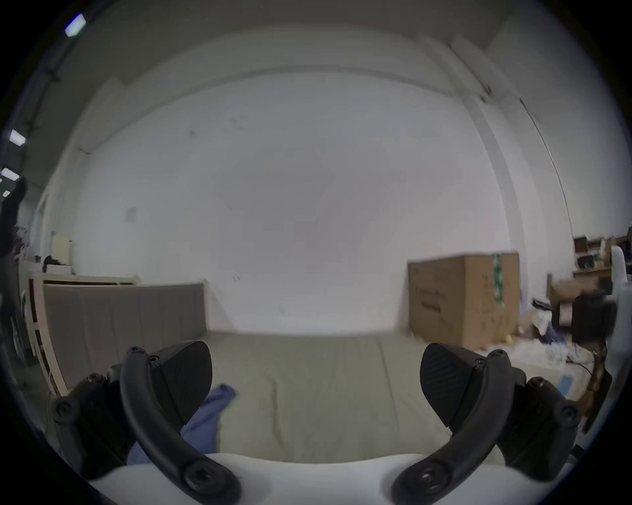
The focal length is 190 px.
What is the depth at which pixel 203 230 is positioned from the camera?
4.339 ft

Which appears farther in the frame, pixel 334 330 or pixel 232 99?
pixel 232 99

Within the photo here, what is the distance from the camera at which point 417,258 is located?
1316 millimetres

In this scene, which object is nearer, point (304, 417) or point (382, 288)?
point (304, 417)

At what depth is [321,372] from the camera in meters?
0.733

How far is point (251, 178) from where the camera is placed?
1.386m

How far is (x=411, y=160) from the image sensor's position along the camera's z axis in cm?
143.3

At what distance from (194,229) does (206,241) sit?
0.175 m

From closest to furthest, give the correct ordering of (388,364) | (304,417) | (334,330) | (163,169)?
(304,417) < (388,364) < (334,330) < (163,169)

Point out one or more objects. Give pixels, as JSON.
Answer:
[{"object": "blue shirt", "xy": [204, 420]}]

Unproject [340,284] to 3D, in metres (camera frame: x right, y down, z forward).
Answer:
(0.167, 0.218, 1.286)

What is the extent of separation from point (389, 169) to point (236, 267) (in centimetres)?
147.0

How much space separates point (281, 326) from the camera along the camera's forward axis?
1.238m

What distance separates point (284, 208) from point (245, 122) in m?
1.069

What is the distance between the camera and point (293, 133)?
1.449m

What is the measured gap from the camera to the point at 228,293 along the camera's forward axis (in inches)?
49.82

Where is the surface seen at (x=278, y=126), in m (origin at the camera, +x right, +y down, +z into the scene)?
(-0.353, -1.188, 1.461)

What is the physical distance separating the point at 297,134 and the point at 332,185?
0.612 metres
